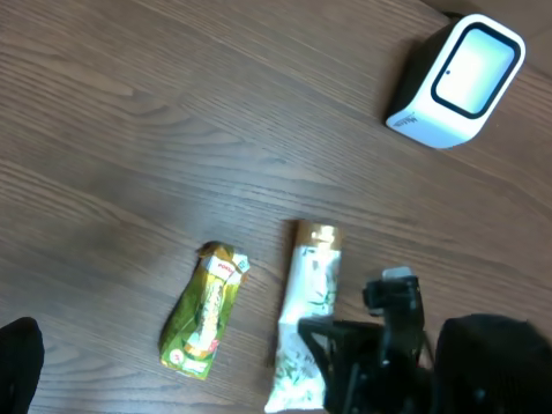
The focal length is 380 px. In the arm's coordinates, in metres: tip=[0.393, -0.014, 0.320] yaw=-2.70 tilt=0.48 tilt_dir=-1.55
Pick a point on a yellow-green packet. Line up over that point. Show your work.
Yellow-green packet: pixel (199, 319)
Where the gripper would land: (170, 232)
Gap right in the image ≈ 0.027 m
Gap up in the image ≈ -0.085 m
Image right, in the arm's axes = (cos(yaw), sin(yaw)) = (cos(-2.70), sin(-2.70)) = (-0.904, -0.427)
Image up, in the arm's axes = (-sin(yaw), cos(yaw)) = (0.427, -0.904)
Move = gap right × image right + gap up × image up = 0.027 × (-0.904, -0.427) + (-0.085) × (0.427, -0.904) = (-0.061, 0.065) m
New position = tip + move = (0.393, -0.014) + (-0.061, 0.065) = (0.332, 0.051) m
Distance to move = √((-0.061)² + 0.065²) = 0.089 m
Lined up to begin with (within 0.02 m)? 0.089 ≥ 0.02, so no
